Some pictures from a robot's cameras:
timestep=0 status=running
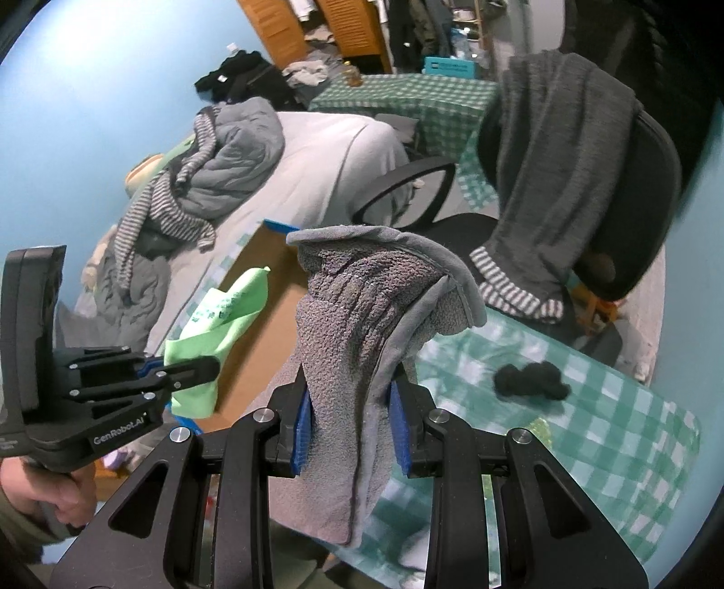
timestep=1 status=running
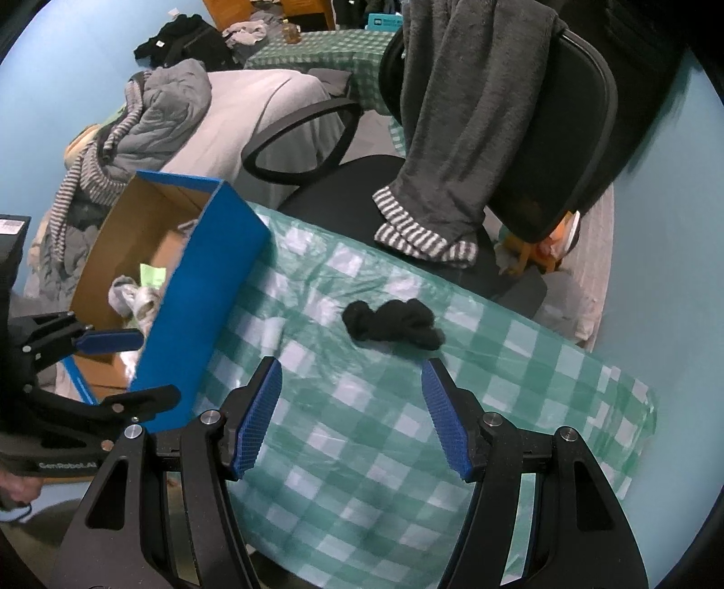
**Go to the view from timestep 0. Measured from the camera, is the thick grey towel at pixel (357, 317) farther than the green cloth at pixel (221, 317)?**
no

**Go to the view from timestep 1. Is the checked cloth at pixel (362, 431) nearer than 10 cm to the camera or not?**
no

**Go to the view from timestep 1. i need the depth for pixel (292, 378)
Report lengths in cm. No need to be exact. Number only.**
28

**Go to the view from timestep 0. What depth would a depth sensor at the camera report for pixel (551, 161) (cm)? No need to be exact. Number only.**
37

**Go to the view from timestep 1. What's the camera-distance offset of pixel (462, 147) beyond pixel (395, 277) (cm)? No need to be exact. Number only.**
11

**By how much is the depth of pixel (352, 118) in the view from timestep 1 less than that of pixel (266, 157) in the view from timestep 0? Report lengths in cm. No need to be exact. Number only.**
46

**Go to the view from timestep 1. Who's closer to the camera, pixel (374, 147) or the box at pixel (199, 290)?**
box at pixel (199, 290)

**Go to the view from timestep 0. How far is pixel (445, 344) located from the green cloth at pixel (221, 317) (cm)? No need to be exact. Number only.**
27

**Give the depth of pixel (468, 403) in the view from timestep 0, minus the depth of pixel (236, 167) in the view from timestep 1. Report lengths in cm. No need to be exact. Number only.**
-56

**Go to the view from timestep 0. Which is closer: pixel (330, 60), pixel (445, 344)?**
pixel (445, 344)

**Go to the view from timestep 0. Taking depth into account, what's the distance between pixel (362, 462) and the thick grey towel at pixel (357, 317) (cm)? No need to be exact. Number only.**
6

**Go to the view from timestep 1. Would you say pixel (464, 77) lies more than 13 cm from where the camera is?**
yes

